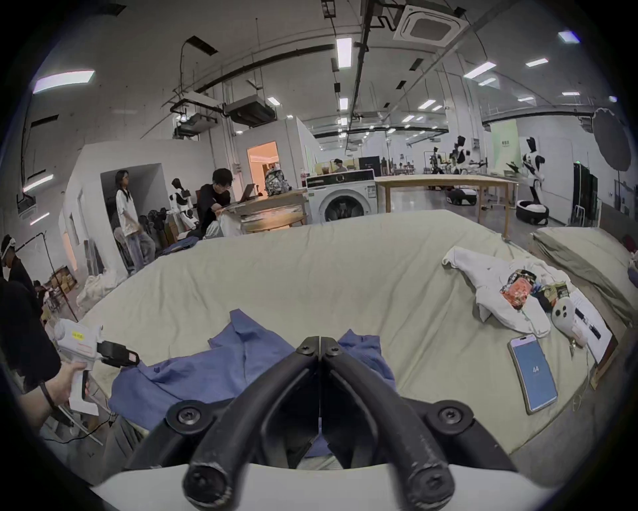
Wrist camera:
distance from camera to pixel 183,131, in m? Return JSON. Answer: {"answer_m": 4.08}
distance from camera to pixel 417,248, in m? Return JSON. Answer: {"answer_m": 0.59}
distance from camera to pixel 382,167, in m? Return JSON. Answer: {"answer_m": 7.32}
